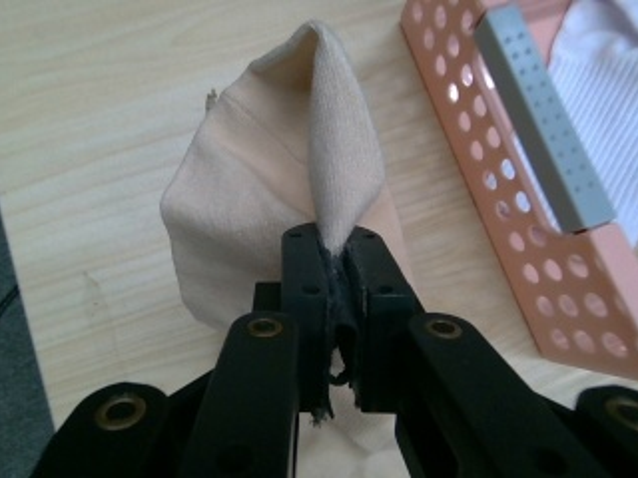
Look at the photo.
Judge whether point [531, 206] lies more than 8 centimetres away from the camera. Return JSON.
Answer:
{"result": true}
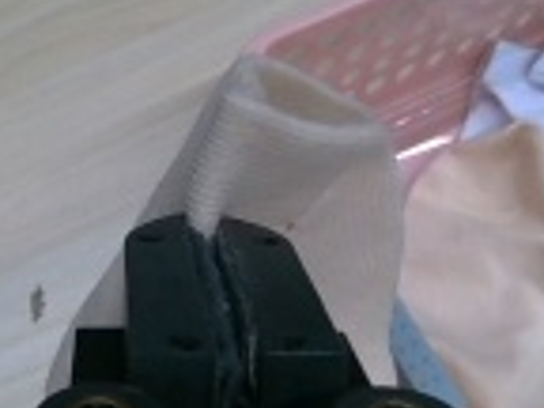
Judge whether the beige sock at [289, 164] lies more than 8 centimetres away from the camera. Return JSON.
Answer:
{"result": true}
